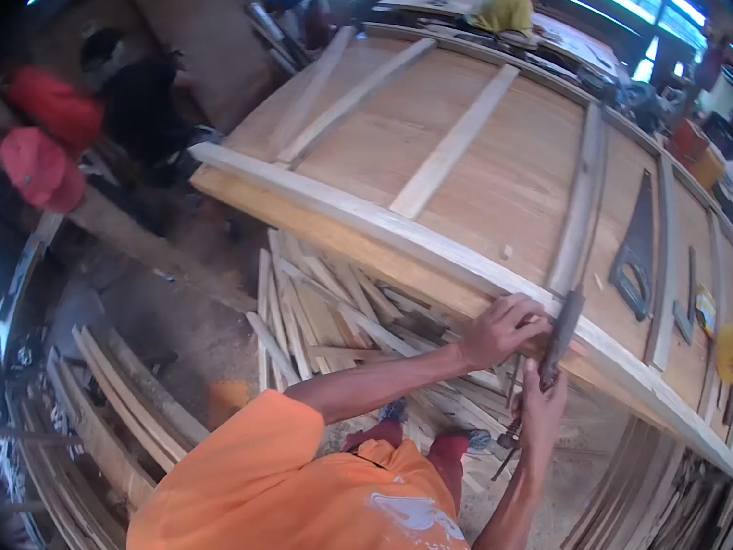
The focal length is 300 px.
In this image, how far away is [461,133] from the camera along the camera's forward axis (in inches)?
21.91

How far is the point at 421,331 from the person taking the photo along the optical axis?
4.582ft

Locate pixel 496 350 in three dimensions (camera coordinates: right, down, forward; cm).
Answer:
(18.6, 10.7, 38.6)

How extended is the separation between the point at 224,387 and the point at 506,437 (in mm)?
1631

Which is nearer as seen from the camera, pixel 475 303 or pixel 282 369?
pixel 475 303

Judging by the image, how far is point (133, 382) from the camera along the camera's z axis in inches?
45.65

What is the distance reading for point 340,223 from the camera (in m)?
0.533

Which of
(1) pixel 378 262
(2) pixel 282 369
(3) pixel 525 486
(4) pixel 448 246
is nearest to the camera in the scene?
(3) pixel 525 486

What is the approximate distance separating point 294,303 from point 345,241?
3.231 ft

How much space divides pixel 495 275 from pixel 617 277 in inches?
11.72

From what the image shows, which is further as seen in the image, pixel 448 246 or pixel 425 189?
pixel 425 189

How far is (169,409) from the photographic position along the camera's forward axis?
1095mm

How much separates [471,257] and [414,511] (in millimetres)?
391

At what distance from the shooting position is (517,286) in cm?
41.8

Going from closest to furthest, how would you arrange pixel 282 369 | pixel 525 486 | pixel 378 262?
pixel 525 486
pixel 378 262
pixel 282 369

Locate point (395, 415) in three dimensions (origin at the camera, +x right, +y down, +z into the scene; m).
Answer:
(0.143, 0.697, 1.352)

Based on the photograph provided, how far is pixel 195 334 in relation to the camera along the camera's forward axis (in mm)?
1692

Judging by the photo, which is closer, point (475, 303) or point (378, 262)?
point (475, 303)

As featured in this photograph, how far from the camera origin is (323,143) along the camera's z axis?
64.8cm

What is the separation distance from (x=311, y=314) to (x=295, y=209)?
0.915m

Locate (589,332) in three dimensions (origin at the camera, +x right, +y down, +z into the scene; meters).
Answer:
(0.366, 0.088, 0.378)

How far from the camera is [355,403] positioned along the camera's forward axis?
38.2cm

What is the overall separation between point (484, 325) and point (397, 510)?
11.48 inches
